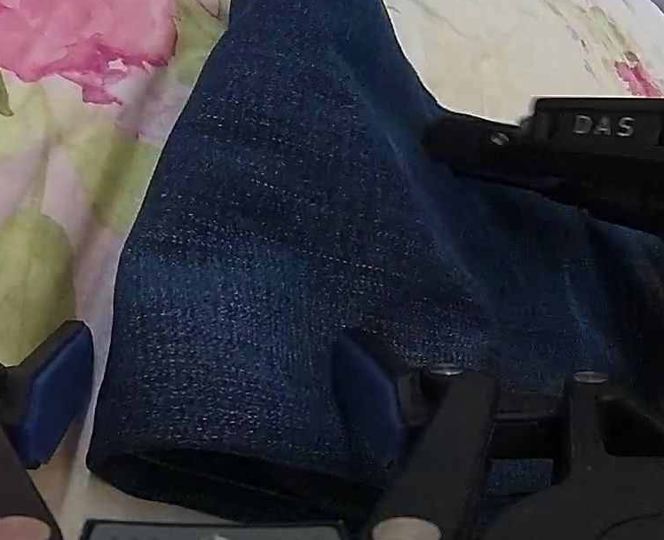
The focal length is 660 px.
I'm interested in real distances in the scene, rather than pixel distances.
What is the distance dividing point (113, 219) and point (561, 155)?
13.4 cm

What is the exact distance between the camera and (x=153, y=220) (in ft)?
0.494

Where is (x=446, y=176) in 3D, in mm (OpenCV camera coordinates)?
(38, -30, 217)

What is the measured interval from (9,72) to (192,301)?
82 millimetres

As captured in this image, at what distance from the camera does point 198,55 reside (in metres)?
0.208

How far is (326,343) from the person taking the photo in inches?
5.91

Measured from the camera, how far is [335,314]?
15.6 cm

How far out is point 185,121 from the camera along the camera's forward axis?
0.559ft

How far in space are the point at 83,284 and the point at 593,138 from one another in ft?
0.500

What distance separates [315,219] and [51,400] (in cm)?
8.0

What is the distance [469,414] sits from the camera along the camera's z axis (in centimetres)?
9.5

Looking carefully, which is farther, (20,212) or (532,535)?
(20,212)

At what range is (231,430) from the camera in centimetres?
12.3

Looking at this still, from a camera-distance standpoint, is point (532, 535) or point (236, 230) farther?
point (236, 230)

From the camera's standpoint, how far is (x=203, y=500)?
0.435ft

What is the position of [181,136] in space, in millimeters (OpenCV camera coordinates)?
(-38, -34, 165)

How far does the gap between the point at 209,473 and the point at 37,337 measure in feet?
0.152

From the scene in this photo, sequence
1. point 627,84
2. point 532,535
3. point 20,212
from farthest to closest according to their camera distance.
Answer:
1. point 627,84
2. point 20,212
3. point 532,535

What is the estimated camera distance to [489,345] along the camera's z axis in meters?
0.182

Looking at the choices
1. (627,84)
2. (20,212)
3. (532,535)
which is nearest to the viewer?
(532,535)

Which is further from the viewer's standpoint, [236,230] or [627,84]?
[627,84]

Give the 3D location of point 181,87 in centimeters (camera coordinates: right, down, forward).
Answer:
(-4.6, -5.6, 19.5)

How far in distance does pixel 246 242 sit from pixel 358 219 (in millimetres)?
32
